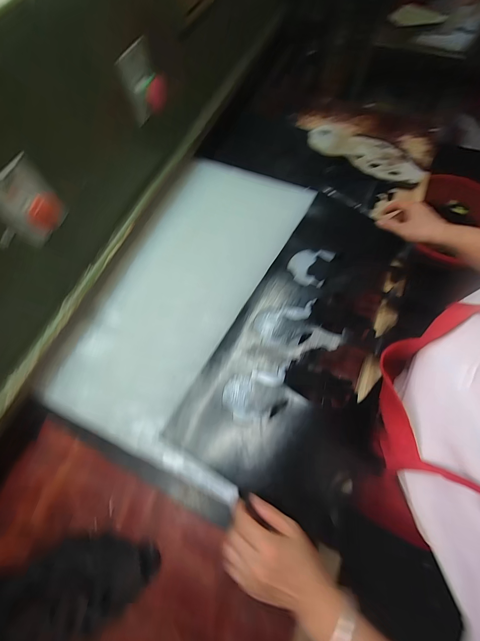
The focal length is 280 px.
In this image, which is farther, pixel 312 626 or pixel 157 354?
pixel 157 354

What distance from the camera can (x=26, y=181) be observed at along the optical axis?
333 mm

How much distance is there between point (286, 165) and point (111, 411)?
665 millimetres

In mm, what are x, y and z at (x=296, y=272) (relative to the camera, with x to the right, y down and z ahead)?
(105, -89, 529)

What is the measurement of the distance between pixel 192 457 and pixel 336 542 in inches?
16.16

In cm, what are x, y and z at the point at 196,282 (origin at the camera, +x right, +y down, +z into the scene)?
(-8.6, -7.5, 56.5)

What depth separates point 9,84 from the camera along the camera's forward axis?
0.38 m

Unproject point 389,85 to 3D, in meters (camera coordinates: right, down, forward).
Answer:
(0.615, -0.965, 1.164)

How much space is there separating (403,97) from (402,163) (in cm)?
88.8

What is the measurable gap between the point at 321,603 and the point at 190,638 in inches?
7.96

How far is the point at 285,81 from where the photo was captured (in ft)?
2.54

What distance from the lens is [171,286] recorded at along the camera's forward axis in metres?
0.55

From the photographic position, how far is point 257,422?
427 millimetres

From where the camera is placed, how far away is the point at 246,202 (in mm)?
612

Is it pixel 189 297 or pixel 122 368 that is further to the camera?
pixel 189 297

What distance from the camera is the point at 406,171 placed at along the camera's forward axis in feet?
2.11

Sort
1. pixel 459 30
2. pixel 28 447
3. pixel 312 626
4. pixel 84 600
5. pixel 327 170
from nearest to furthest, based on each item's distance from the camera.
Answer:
pixel 312 626 → pixel 84 600 → pixel 28 447 → pixel 327 170 → pixel 459 30

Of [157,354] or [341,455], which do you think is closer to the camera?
[341,455]

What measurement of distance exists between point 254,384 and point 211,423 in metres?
0.09

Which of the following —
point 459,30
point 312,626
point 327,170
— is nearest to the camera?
point 312,626

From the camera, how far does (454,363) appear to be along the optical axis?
0.27 m

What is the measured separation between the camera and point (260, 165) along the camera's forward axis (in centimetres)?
70.0

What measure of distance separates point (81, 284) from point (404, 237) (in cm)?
56.6
